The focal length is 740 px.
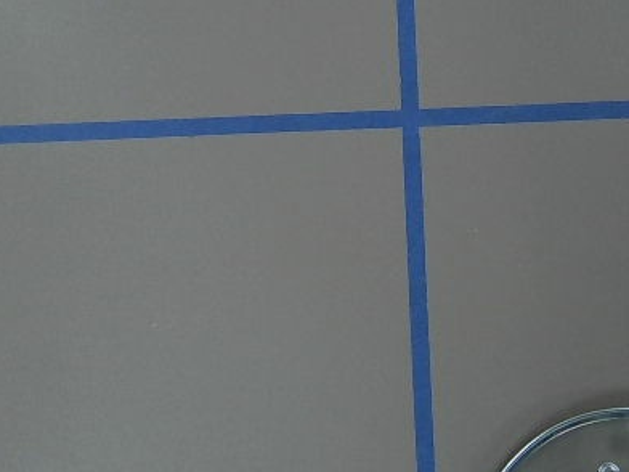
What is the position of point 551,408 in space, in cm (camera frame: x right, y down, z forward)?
(13.2, 9.6, 41.3)

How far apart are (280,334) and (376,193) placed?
3.77 inches

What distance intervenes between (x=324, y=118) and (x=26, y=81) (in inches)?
6.78

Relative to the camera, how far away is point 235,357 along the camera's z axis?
1.404 feet

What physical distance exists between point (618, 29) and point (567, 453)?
23.9cm

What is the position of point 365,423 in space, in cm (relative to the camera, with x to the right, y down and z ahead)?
(2.8, 10.4, 42.2)

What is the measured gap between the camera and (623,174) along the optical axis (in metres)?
0.41

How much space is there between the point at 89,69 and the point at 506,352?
0.937ft

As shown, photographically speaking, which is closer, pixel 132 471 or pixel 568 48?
pixel 568 48

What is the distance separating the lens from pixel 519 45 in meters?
0.41

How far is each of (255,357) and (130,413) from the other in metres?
0.08

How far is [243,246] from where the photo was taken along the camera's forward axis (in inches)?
16.79

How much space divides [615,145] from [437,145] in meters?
0.10

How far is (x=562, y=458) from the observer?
0.41m

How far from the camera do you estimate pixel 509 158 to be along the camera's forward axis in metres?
0.41

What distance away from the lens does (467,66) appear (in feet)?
1.35

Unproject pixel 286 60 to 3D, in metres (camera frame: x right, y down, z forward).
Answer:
(-0.016, -0.100, 0.422)

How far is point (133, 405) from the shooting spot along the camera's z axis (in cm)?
43.3

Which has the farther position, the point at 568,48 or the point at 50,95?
the point at 50,95

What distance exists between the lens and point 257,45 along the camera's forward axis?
16.68 inches

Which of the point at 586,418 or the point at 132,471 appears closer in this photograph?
the point at 586,418
